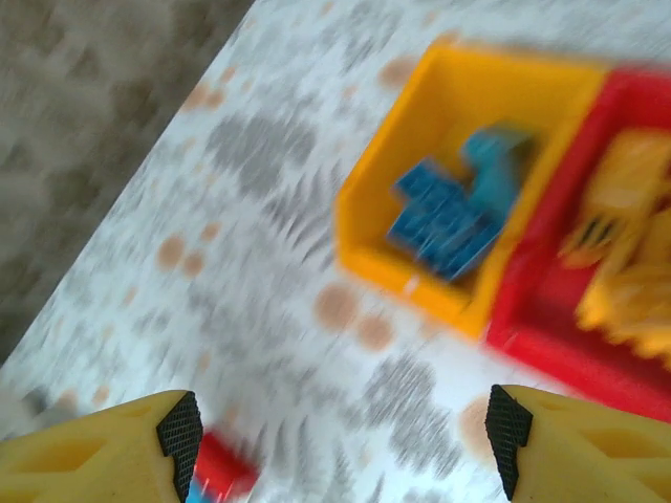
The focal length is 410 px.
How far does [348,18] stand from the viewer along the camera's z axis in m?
0.46

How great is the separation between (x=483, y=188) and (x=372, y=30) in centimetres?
26.5

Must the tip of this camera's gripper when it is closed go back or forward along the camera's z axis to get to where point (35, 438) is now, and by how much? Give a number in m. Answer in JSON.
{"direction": "back", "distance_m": 0.025}

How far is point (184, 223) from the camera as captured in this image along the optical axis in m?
0.46

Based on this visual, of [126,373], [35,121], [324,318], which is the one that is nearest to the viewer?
[324,318]

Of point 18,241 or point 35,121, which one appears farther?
point 18,241

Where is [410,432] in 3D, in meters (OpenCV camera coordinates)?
(0.051, 0.128, 0.287)

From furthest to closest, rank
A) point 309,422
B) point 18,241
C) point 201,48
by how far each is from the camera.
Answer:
point 201,48 > point 18,241 > point 309,422

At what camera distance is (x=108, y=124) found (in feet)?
1.78

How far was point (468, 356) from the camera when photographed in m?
0.29

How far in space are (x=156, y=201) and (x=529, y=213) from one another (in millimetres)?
421

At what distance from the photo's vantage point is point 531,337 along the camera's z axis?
0.770ft

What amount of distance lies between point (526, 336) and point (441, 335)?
0.07 metres

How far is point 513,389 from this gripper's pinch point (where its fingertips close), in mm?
37

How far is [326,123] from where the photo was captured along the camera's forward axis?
0.42 m

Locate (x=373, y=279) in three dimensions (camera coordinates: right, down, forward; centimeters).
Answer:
(2.6, 2.1, 30.3)

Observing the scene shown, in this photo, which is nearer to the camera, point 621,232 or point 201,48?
point 621,232

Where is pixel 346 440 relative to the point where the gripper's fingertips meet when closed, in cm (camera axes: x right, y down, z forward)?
(0.5, 10.5, 21.0)

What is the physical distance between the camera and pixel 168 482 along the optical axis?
0.08 meters

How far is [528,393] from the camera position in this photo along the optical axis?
0.273ft

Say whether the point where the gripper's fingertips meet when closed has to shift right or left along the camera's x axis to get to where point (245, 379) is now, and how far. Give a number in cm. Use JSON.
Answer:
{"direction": "left", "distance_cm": 8.2}

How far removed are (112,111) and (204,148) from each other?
0.536ft

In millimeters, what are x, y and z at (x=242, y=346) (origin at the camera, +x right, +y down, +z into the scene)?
(-87, 86, 370)

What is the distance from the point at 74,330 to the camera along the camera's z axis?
47.3 centimetres

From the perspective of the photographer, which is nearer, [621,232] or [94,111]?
[621,232]

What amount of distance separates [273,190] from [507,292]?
10.42 inches

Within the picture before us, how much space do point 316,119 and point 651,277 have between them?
0.32m
